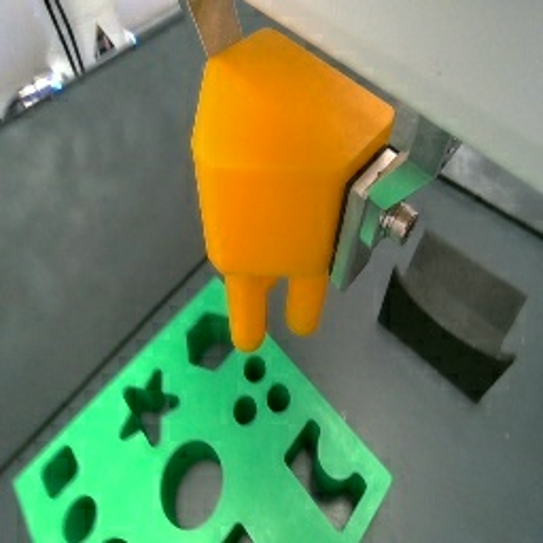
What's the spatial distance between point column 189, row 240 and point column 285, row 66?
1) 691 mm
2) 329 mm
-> 2
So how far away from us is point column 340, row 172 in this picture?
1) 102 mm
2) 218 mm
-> 1
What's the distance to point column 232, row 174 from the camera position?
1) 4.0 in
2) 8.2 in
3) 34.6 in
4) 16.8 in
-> 1
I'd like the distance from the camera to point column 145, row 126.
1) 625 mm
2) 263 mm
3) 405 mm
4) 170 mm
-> 3
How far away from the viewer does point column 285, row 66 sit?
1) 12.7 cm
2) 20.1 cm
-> 1
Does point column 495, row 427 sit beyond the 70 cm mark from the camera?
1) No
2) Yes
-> 1
